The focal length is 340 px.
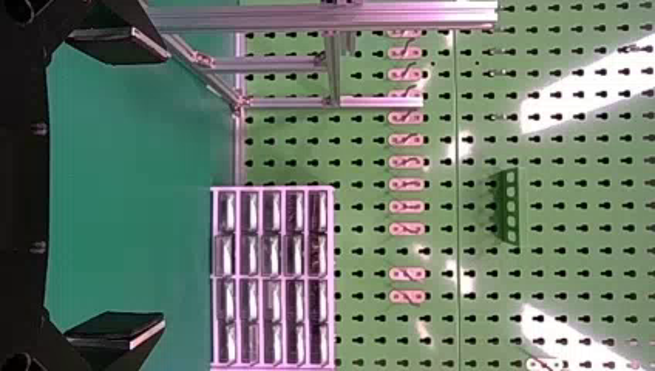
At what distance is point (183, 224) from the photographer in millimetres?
513

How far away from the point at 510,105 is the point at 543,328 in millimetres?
498

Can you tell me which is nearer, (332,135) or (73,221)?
(73,221)

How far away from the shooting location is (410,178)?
0.749 meters

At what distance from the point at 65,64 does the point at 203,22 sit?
0.131 metres

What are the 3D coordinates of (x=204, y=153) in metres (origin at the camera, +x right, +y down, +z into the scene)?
(-0.221, -0.062, 0.593)

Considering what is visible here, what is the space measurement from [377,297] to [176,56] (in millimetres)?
608

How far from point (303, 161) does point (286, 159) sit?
39mm

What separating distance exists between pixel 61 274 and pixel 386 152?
24.13 inches

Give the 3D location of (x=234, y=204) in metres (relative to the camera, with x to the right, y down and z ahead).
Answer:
(-0.174, 0.029, 0.610)

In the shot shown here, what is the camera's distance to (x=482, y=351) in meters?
0.727

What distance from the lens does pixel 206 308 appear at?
1.933 feet

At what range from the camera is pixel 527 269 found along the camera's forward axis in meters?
0.732

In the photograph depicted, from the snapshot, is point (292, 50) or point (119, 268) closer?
point (119, 268)

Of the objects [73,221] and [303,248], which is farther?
[303,248]

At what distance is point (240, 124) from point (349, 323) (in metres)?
0.512

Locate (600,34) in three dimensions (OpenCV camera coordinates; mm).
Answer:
(611, -347, 743)

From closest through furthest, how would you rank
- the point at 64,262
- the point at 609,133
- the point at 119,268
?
the point at 64,262 < the point at 119,268 < the point at 609,133

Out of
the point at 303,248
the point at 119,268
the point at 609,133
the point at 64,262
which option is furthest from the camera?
the point at 609,133

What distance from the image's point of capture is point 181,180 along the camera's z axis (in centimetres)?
51.1

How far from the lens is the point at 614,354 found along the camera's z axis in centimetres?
71.7

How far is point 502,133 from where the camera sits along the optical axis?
74.5 cm

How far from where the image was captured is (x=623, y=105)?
0.737 meters
